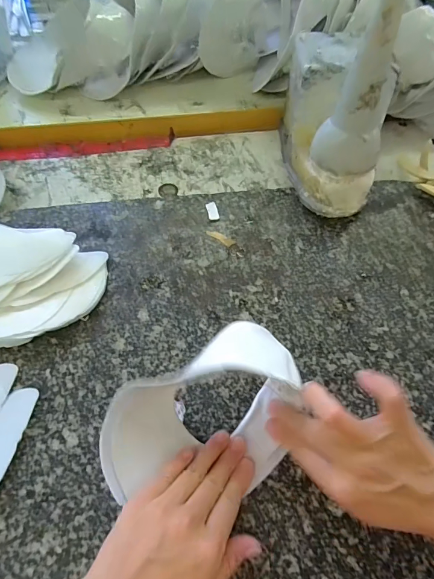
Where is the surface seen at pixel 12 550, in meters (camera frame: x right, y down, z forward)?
(-0.148, 0.190, 0.256)

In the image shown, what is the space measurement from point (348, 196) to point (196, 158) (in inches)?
8.54

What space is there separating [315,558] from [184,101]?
1.810 feet

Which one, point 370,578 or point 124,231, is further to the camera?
point 124,231

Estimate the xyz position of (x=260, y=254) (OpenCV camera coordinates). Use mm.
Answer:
(47, -38, 383)

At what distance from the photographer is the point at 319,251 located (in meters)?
0.386

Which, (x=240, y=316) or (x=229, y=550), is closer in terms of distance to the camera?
(x=229, y=550)

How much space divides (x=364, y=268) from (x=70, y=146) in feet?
1.383

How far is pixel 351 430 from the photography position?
0.220 m

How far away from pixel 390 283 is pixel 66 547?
36.8 centimetres

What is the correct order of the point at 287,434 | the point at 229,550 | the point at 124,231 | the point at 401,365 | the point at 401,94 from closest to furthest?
1. the point at 229,550
2. the point at 287,434
3. the point at 401,365
4. the point at 124,231
5. the point at 401,94

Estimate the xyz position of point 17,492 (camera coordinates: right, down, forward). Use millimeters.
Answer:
(-155, 158, 274)

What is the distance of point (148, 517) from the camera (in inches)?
8.87

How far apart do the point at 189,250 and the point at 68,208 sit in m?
0.154

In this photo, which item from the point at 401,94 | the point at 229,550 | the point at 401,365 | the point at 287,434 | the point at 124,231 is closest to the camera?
the point at 229,550

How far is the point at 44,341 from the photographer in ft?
1.085

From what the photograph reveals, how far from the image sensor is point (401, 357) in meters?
0.331

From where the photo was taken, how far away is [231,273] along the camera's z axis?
37.0 centimetres

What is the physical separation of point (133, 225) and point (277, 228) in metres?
0.163

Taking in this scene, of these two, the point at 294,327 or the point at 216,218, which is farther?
the point at 216,218

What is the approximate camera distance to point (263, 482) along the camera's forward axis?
0.915 feet

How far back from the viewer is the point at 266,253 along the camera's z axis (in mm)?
384

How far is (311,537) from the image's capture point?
0.863 ft
